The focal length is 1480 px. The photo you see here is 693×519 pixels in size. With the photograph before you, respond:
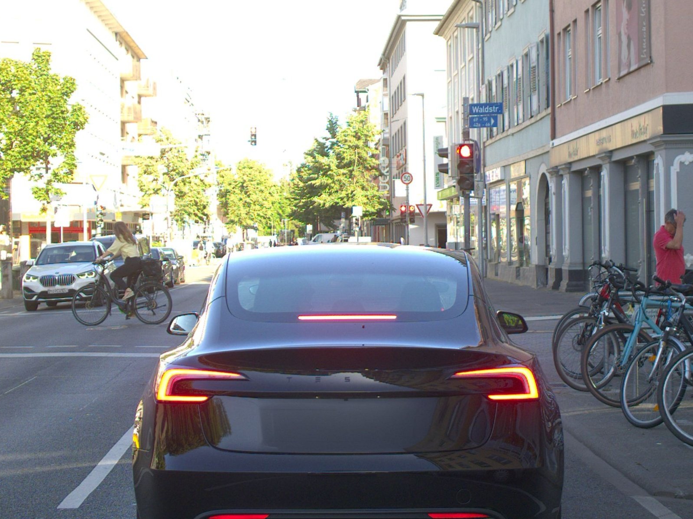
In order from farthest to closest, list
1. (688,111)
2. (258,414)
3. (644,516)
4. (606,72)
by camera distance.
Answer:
(606,72) > (688,111) > (644,516) > (258,414)

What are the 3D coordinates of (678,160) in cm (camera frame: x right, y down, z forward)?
(610, -182, 2729)

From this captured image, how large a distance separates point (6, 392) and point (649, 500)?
7.96 meters

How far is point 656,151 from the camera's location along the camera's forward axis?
29245 mm

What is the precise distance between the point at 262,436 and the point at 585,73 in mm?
32604

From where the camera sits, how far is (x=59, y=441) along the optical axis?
11.0m

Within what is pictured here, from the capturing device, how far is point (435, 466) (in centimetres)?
567

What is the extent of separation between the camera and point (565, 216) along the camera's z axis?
129 feet

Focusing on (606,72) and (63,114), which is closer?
(606,72)

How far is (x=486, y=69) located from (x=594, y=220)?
74.0 ft

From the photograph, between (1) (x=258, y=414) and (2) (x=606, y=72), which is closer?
(1) (x=258, y=414)

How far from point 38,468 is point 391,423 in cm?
455

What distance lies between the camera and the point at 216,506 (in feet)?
18.9

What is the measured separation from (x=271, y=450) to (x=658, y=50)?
24388 mm

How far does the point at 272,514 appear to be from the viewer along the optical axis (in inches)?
223

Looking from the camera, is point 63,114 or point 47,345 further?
point 63,114

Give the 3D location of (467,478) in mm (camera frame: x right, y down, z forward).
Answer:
(469, 844, 5736)

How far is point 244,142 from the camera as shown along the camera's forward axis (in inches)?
2542

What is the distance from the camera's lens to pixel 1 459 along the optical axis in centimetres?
995

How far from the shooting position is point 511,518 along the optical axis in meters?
5.74

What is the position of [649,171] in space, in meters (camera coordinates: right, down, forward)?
(6.58, -1.90, 32.27)

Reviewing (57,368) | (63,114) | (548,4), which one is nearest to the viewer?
(57,368)

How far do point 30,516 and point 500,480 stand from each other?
11.2 ft
